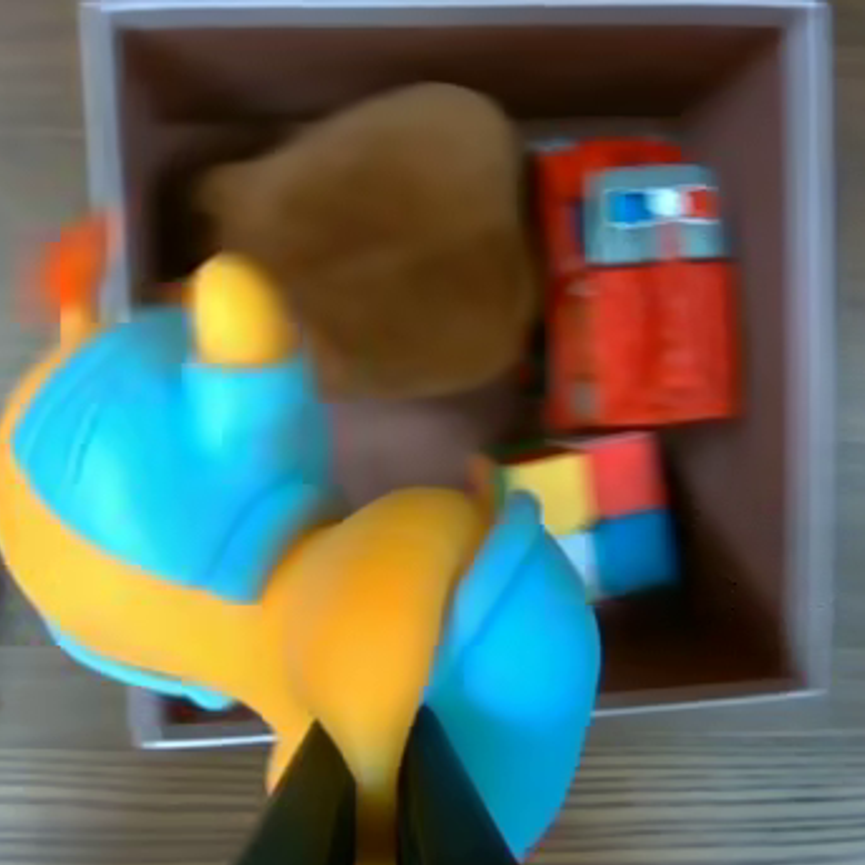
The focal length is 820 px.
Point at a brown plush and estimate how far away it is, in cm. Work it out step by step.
Position in the image: (374, 213)
Edges: (333, 117), (458, 390)
Apparent size = √((458 - 333)² + (390 - 117)²) = 300 px
Actual size ≈ 8.4 cm
Distance from the camera = focal length · actual size / apparent size = 820 · 8.4 / 300 = 23.0 cm
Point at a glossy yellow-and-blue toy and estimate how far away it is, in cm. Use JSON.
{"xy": [223, 593], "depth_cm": 10.3}
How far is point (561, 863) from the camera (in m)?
0.326
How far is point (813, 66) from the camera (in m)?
0.220
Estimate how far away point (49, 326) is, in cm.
29.3
